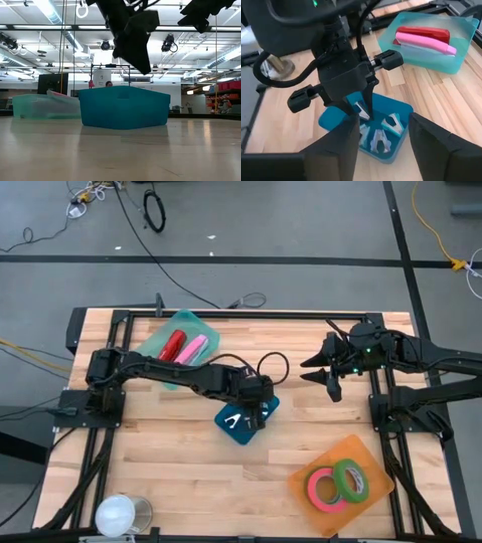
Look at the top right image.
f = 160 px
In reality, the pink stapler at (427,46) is 35 millimetres wide.
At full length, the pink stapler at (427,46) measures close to 173 millimetres.
